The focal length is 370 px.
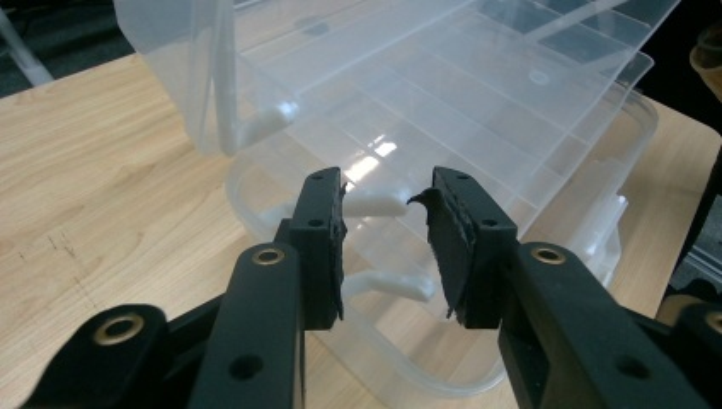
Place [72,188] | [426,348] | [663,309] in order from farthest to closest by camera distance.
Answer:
1. [663,309]
2. [72,188]
3. [426,348]

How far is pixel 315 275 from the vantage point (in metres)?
0.08

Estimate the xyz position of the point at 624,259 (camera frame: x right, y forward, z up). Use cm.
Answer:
(24.7, 34.0, -5.2)

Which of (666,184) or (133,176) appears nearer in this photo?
(133,176)

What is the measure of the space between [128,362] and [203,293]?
248mm

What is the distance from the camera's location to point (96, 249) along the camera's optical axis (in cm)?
29.2

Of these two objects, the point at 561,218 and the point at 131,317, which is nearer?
the point at 131,317

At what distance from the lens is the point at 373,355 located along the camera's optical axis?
264 millimetres

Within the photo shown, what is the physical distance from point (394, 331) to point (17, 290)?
0.907 feet

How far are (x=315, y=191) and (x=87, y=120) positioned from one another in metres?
0.39

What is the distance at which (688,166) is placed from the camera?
434 millimetres

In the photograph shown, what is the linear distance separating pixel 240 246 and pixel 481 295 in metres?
0.26

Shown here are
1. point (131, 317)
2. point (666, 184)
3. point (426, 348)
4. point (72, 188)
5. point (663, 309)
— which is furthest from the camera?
point (666, 184)

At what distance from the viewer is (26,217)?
0.991 feet

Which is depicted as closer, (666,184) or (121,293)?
(121,293)

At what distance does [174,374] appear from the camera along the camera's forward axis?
0.06 metres

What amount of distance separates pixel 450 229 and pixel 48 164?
15.50 inches

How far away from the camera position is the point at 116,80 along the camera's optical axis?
415 millimetres

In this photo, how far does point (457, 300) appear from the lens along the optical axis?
0.09m

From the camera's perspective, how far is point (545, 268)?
7.1 centimetres

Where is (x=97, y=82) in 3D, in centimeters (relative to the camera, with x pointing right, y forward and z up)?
(-29.3, 40.9, 13.5)

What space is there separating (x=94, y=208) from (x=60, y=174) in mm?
56

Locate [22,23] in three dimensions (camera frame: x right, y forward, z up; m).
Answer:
(-1.402, 1.532, 0.753)
